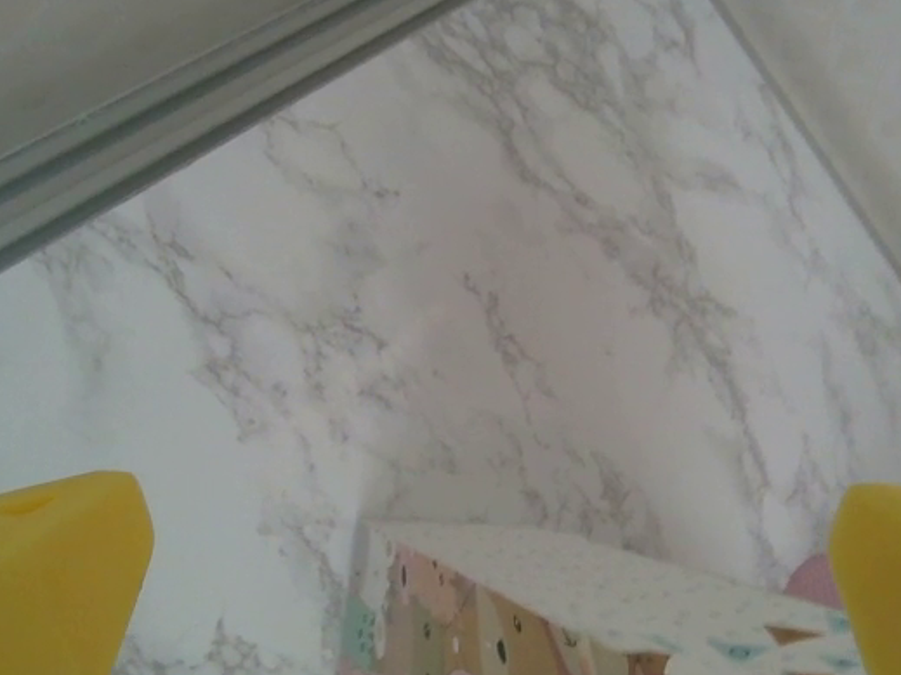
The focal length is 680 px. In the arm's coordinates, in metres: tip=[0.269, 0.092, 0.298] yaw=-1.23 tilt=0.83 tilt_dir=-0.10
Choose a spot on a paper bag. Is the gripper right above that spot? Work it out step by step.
Paper bag: at (476, 622)
Spot straight below the gripper: (255, 470)
Error right in the image: about 0.052 m
Error up in the image: about -0.043 m
Image right, in the arm's axes = (cos(yaw), sin(yaw)) = (cos(-1.23), sin(-1.23)) = (0.334, -0.942)
Image up, in the arm's axes = (-sin(yaw), cos(yaw)) = (0.942, 0.334)
Move = error right * image right + error up * image up = 0.052 * (0.334, -0.942) + (-0.043) * (0.942, 0.334) = (-0.023, -0.063) m
Goal = tip + move = (0.269, 0.092) + (-0.023, -0.063) = (0.246, 0.029) m
Length of the move = sqrt((-0.023)^2 + (-0.063)^2) = 0.067 m
Lined up (within 0.02 m)? 0.067 >= 0.02, so no
